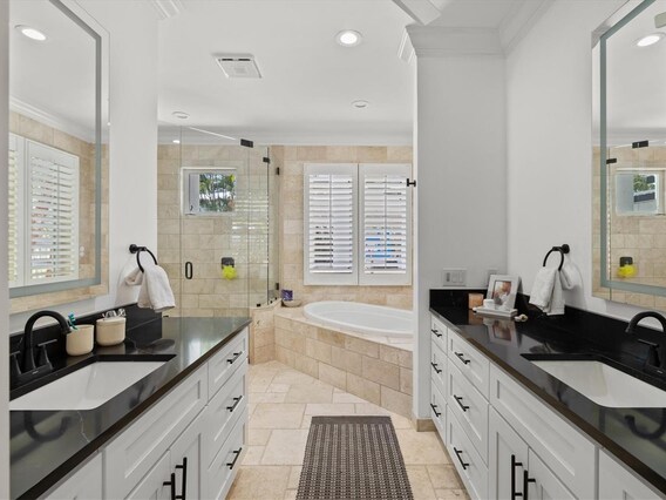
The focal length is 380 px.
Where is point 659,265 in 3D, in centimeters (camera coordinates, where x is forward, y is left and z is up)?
(130, -115, -6)

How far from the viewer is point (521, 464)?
1.26 m

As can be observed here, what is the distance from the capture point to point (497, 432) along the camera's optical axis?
4.79 ft

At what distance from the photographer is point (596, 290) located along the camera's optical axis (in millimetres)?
1655

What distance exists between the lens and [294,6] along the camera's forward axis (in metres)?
2.29

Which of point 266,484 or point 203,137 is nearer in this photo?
point 266,484

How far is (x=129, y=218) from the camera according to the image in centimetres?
203

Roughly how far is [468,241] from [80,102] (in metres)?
2.28

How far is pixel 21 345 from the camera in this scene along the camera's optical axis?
1.30 m

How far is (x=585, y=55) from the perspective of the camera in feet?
5.76

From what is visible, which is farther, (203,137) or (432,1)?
(203,137)

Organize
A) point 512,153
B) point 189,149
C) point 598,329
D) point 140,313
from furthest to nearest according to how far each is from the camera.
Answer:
point 189,149
point 512,153
point 140,313
point 598,329

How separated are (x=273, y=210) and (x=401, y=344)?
2498 millimetres

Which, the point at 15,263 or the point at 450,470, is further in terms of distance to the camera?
the point at 450,470

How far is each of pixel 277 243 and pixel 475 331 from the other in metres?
3.37

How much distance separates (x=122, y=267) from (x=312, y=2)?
181 centimetres

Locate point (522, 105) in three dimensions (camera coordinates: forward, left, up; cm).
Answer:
(237, -119, 91)

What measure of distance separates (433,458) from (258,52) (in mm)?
3010

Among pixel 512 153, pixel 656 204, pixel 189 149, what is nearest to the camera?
pixel 656 204

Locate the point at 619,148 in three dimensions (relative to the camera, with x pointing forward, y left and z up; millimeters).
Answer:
(1500, -1158, 409)

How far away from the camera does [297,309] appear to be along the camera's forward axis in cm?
462

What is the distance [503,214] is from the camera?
261cm

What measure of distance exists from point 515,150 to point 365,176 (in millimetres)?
2496
